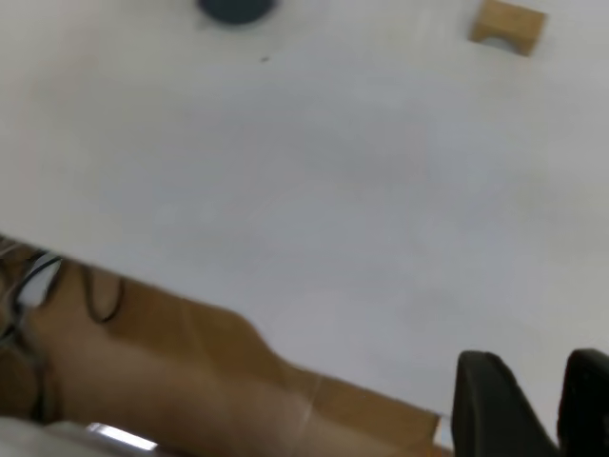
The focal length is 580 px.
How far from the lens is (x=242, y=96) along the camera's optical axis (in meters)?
0.552

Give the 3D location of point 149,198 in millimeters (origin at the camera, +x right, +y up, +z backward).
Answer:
(-136, 32, -526)

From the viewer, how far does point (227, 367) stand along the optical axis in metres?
1.203

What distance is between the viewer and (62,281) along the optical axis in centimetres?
131.1

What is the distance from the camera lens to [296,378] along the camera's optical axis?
1.156m

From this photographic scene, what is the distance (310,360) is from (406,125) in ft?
0.756

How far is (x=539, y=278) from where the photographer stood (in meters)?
0.485

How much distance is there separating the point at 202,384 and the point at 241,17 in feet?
2.749

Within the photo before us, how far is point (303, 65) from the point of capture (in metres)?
0.558

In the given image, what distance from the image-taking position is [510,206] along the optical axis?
50.6cm

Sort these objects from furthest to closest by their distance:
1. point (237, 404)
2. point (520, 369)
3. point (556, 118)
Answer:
point (237, 404)
point (556, 118)
point (520, 369)

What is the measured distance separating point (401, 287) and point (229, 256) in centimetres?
15.0

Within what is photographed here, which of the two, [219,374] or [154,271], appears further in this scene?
[219,374]

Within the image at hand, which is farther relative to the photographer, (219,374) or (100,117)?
(219,374)

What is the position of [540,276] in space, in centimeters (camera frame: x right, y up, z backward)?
(20.0, -3.6, -48.6)

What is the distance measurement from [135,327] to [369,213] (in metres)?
0.884

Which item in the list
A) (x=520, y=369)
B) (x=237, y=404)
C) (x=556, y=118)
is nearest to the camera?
(x=520, y=369)

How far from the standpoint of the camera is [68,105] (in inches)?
22.02

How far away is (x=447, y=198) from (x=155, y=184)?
26.3 cm

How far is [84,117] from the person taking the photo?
554 mm

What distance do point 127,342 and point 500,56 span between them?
985mm

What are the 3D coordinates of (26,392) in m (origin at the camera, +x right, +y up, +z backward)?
(-0.585, -0.340, -1.247)
